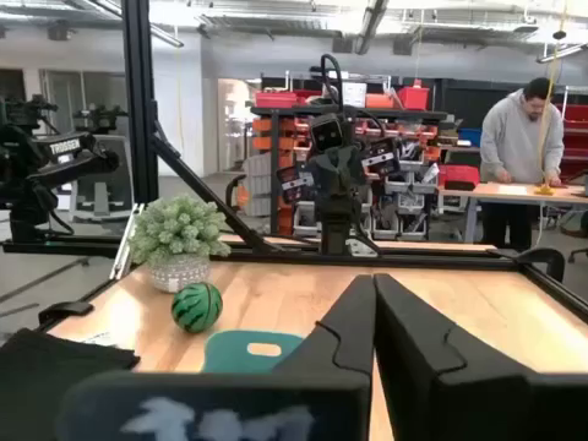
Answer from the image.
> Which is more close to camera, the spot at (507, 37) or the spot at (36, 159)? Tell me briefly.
Looks like the spot at (36, 159).
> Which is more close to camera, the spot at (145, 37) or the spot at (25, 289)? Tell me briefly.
Looks like the spot at (145, 37).
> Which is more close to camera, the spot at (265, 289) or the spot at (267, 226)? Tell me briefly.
Looks like the spot at (265, 289).
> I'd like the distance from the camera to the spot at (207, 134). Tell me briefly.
Depth: 5.21 metres.
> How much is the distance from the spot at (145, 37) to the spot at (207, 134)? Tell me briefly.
Straight line: 4.59 metres.
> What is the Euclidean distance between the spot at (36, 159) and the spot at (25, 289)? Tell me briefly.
They're about 2.33 metres apart.
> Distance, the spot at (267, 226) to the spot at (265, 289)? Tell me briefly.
Just about 2.20 metres.
